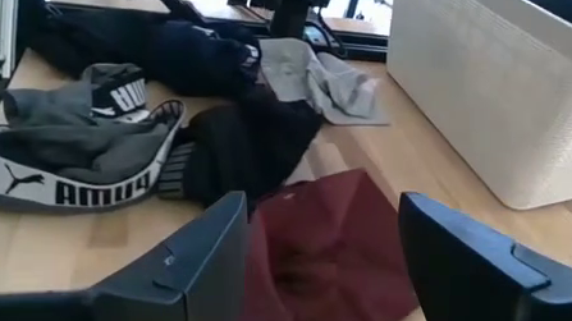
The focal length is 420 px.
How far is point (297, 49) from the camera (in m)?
0.623
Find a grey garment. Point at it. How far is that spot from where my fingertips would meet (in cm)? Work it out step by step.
Where the fingertips would meet: pixel (332, 209), depth ≈ 10.9 cm
Grey garment: pixel (94, 150), depth ≈ 33.3 cm
Ahead = object depth - fingertip depth = 33.3 - 10.9 = 22.4 cm
Right of the fingertips ≈ -17.1 cm
Down from the fingertips ≈ -0.9 cm
Straight-line distance = sqrt(ahead^2 + right^2 + down^2) = sqrt(22.4^2 + (-17.1)^2 + (-0.9)^2) = 28.2 cm
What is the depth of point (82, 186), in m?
0.324
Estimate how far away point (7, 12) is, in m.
0.475
